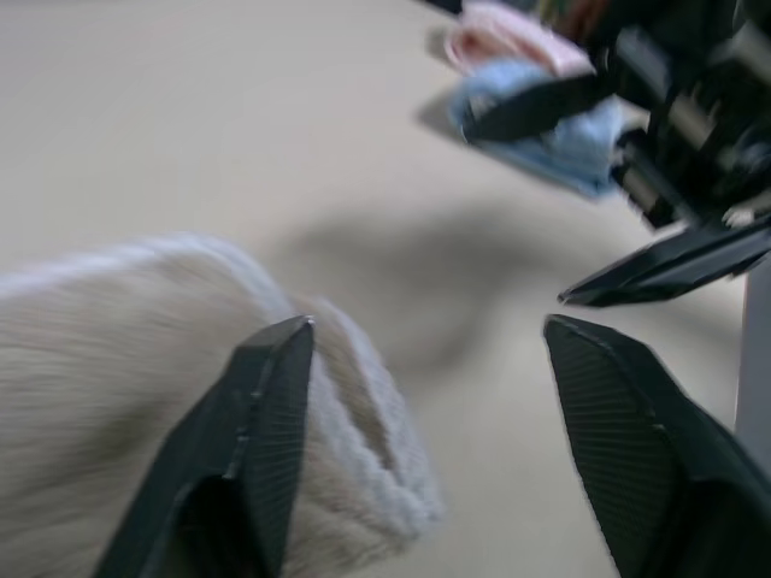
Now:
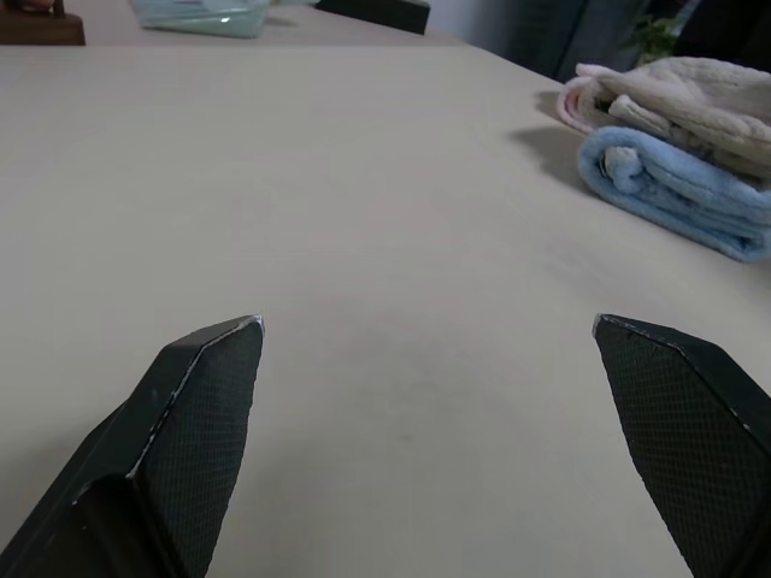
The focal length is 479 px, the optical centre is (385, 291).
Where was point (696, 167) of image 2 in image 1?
hidden
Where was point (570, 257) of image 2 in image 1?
[428, 212]
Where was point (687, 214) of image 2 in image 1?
[545, 158]
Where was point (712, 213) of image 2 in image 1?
[565, 156]
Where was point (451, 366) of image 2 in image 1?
hidden
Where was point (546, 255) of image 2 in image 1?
[405, 214]
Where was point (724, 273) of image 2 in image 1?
[573, 212]
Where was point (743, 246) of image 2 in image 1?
[597, 188]
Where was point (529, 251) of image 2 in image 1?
[389, 211]
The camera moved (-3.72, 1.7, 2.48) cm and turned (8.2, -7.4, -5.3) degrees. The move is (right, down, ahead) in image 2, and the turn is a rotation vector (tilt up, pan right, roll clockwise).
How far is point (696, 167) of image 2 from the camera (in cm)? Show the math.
Same point in image 1: hidden, so can't triangulate
Depth ≈ 33.0 cm
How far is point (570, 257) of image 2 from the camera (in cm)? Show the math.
Same point in image 1: (428, 212)
Lens distortion: small
Without the rotation = (428, 212) rotated by (-8.2, 7.4, 5.3) degrees = (495, 288)
Disparity in x = 495 - 570 = -75 px
Pixels from centre = 495 - 385 = 110 px
Depth = (focal length * move right - pixels from centre * move ahead) / disparity = (479 * (-3.72) - 110 * 2.48) / (-75) = (-1781.88 - 272.8) / (-75) = -2054.68 / (-75) = 27.4 cm
